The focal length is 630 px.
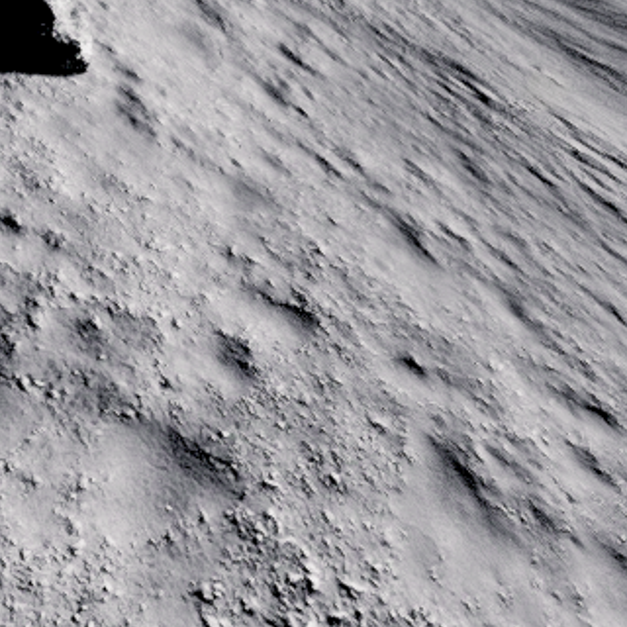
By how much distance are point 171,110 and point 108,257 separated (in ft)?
11.6

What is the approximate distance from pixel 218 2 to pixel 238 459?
1177 cm

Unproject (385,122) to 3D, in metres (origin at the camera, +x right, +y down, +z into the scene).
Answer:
(1.51, -4.06, 12.79)

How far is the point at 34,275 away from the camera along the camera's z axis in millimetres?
5734

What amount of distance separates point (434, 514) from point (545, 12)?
52343mm

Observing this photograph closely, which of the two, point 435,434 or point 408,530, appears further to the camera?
point 435,434

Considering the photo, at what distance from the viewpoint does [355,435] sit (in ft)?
19.5

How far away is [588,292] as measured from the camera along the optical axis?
34.4 feet

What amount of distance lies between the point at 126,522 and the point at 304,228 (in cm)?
448

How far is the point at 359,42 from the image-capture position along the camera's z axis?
17.2 m

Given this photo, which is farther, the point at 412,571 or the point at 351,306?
the point at 351,306

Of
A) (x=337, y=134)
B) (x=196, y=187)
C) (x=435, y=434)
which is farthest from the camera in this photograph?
(x=337, y=134)

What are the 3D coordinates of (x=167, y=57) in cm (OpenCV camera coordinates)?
(-235, -420, 1021)

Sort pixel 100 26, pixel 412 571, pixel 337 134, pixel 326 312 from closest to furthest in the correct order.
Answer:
pixel 412 571, pixel 326 312, pixel 100 26, pixel 337 134

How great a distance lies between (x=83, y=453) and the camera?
481 centimetres

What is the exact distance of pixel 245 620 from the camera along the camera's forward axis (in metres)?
4.45

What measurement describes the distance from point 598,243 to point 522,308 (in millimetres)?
4793

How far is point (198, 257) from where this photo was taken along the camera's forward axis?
6.87m

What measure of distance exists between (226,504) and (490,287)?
5.64 m

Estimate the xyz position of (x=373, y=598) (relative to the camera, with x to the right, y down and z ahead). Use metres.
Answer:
(0.48, 1.98, 4.88)

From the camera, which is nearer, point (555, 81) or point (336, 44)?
point (336, 44)

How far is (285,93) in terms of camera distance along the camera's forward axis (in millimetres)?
11510

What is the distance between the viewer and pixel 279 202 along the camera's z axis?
27.6 ft
